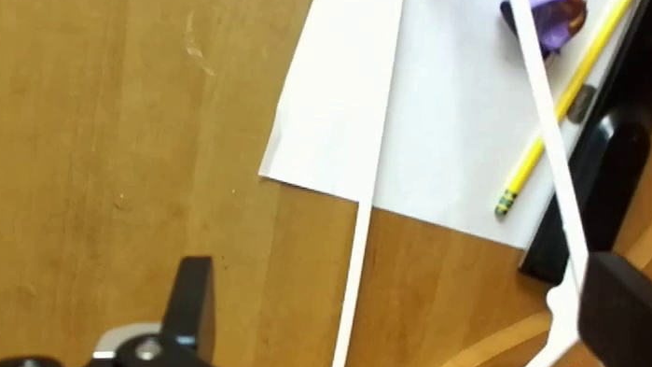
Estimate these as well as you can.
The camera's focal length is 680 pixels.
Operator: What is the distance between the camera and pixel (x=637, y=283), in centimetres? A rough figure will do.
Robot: 14 centimetres
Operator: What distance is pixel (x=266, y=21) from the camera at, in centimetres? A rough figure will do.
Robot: 34 centimetres
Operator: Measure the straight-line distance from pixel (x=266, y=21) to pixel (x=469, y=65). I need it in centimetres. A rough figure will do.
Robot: 12 centimetres
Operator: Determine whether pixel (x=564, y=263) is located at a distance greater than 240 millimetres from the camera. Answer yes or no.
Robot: yes
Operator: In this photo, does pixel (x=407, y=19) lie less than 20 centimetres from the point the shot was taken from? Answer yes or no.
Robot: no
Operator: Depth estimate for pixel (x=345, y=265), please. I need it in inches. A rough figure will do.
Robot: 16 inches
